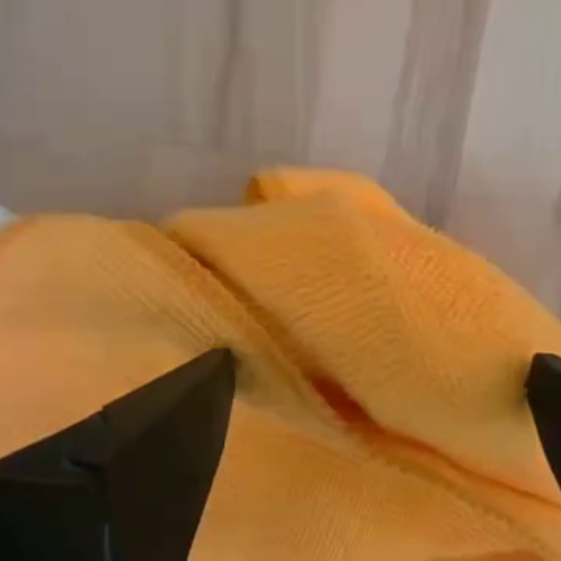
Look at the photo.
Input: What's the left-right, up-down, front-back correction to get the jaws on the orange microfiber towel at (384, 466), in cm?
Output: 0.1 cm to the left; 2.1 cm down; 0.6 cm back
